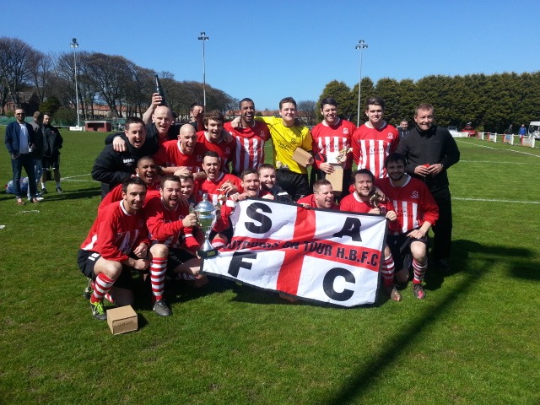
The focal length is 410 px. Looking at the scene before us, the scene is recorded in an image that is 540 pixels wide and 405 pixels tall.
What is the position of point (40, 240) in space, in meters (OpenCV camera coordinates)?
(-3.74, 0.63, 6.64)

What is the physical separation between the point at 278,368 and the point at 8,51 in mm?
82881

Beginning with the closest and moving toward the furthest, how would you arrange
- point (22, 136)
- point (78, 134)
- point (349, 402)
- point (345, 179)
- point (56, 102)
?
point (349, 402) → point (345, 179) → point (22, 136) → point (78, 134) → point (56, 102)

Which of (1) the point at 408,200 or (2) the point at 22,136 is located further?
(2) the point at 22,136

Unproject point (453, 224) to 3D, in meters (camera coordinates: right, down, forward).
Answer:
(3.67, 0.45, 8.13)

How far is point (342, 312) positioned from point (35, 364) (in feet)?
9.23

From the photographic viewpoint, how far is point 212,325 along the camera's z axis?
3.96 metres

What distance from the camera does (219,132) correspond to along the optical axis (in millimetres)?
5434

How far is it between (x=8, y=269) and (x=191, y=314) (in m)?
2.86

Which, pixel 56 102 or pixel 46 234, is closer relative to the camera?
pixel 46 234

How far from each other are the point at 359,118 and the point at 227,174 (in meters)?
69.0

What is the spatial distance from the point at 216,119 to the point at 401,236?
276cm

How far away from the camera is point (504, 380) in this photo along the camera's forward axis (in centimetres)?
310

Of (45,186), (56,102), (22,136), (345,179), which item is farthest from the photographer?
(56,102)

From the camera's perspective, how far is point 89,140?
3425cm

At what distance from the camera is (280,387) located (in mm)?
2994

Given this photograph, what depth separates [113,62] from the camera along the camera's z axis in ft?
250

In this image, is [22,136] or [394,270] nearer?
[394,270]

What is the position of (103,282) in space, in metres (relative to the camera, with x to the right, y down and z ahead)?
(-1.63, 0.78, 3.97)

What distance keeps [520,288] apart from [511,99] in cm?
6715

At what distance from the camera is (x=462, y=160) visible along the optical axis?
2134cm

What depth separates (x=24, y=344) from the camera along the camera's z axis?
3.54 m

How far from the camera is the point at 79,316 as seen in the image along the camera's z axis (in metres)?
4.09
